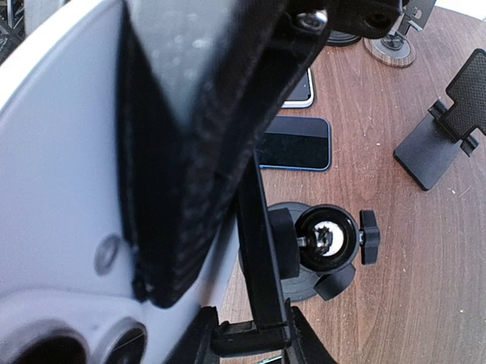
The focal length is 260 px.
Operator: Gripper pointing at the phone at <296, 143> with under 2.4 centimetres of offset from its axis?
(1) Yes (2) No
Robot: 2
Operator: Find the distance between the phone at <296, 143> and the camera.
(1) 31.2 centimetres (2) 60.6 centimetres
Robot: 1
